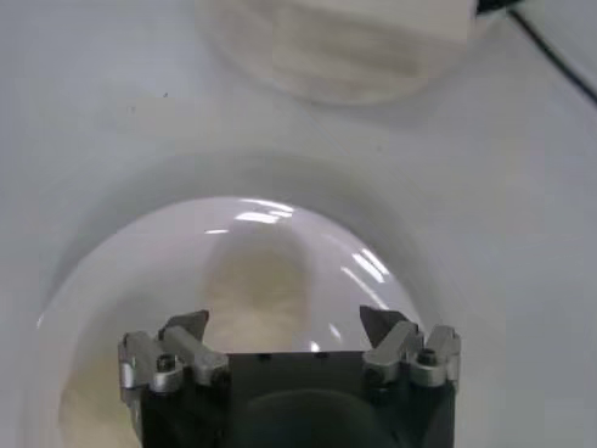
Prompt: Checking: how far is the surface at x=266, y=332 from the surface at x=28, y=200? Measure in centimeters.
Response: 22cm.

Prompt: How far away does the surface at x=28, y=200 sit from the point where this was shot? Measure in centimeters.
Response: 31cm.

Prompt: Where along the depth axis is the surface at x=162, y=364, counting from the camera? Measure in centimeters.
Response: 15cm.

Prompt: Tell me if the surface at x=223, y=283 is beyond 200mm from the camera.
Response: Yep.

